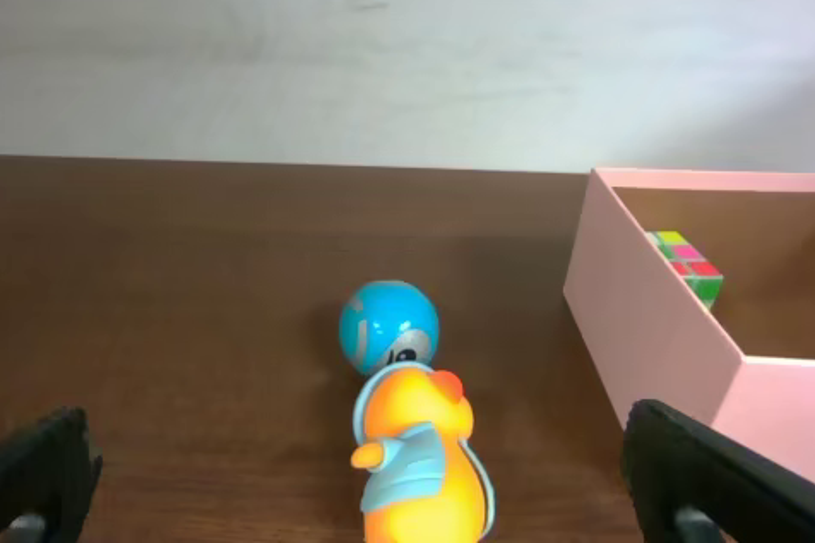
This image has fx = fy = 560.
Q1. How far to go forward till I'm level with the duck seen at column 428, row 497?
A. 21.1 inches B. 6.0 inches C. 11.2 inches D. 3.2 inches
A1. D.

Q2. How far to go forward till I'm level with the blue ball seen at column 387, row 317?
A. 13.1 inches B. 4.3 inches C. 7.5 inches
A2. C.

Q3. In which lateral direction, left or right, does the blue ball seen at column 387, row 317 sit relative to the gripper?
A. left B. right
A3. B.

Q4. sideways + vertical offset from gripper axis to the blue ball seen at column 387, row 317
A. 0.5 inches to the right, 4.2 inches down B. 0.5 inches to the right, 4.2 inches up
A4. A.

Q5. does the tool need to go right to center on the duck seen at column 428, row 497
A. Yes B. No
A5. A.

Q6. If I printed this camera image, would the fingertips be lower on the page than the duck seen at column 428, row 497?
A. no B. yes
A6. A.

